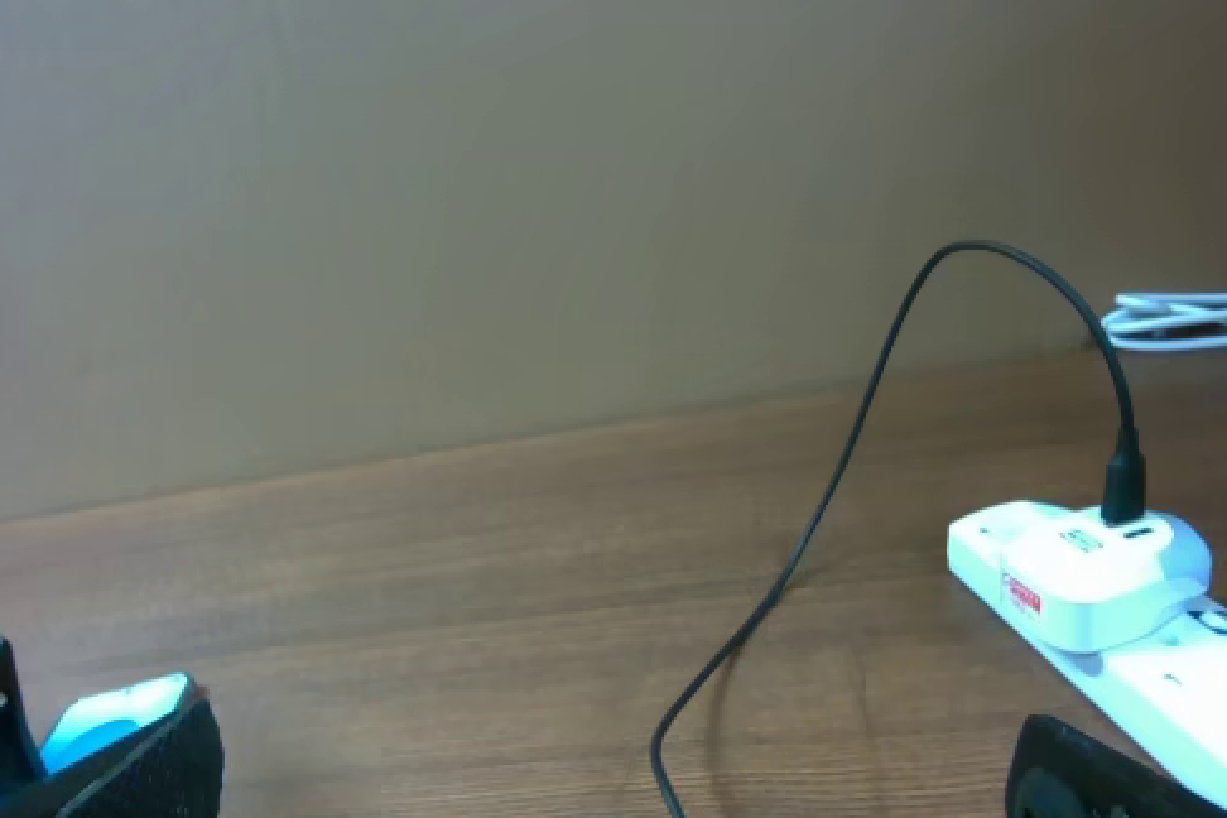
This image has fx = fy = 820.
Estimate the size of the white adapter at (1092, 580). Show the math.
Actual size ≈ 10.1 cm
Endpoints: (952, 569), (1206, 590)
Size in pixels = √((1206 − 952)² + (590 − 569)²) = 255 px
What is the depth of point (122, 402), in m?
0.645
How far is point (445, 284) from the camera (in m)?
0.594
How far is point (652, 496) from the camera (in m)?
0.513
